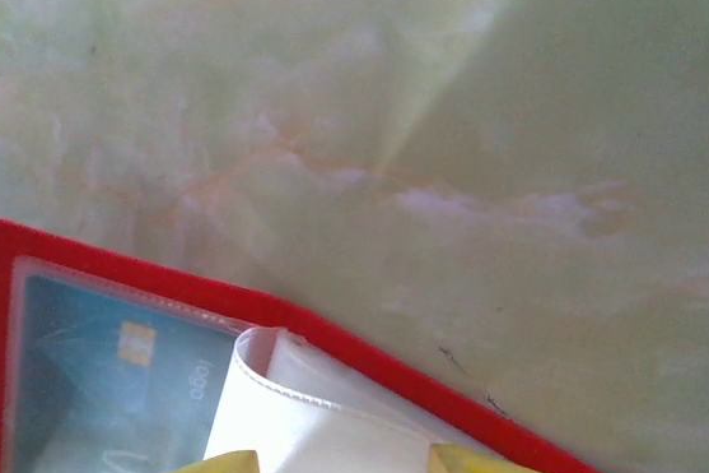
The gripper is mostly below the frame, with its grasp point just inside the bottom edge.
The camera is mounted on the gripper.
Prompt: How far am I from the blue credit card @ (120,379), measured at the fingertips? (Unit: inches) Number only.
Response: 2.5

